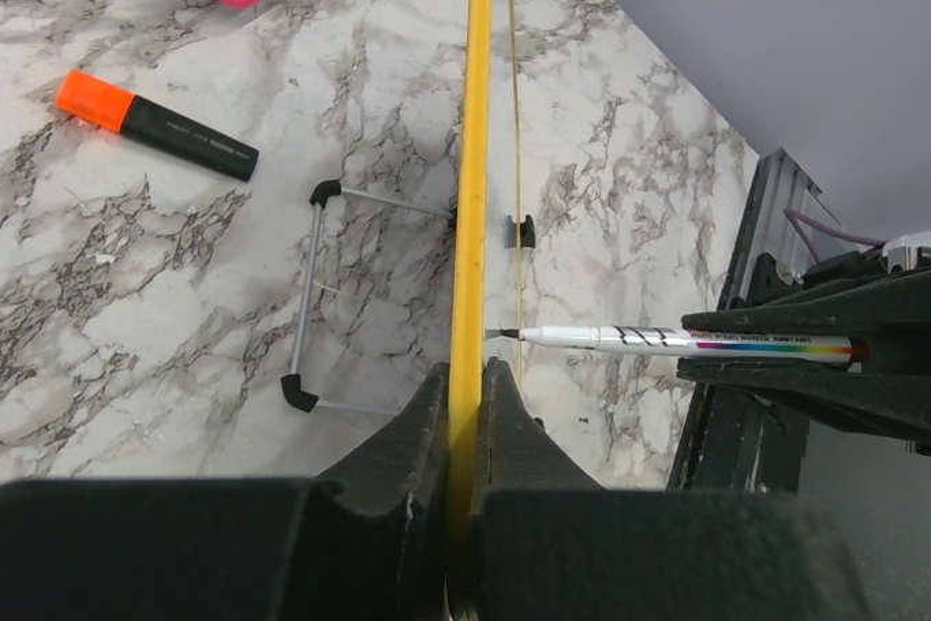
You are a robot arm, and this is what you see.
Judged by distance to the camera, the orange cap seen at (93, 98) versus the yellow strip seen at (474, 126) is farther.
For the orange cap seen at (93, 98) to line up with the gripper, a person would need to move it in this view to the right.
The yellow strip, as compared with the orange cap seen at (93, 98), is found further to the right in the image.
